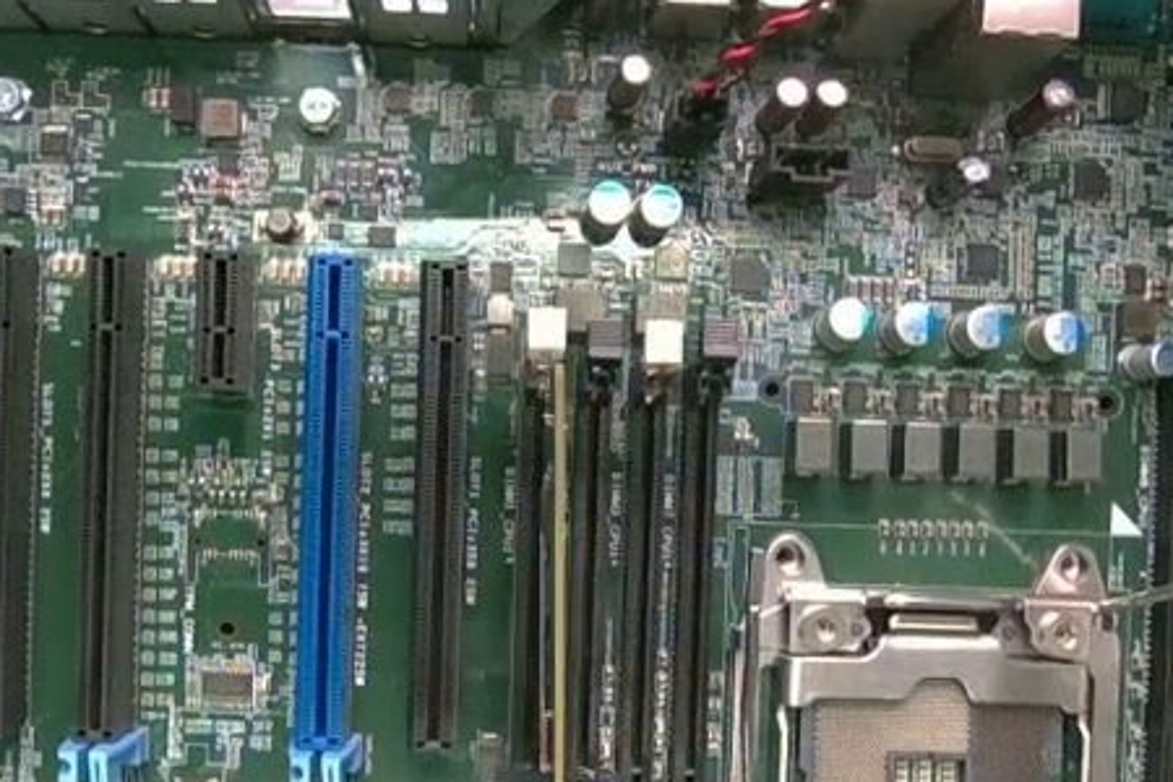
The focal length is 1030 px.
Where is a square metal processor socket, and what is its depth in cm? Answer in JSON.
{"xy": [939, 765], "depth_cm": 19.8}
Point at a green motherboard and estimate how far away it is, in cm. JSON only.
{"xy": [222, 634], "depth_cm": 19.6}
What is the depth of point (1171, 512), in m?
0.201
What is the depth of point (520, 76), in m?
0.198
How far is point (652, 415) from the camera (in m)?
0.196
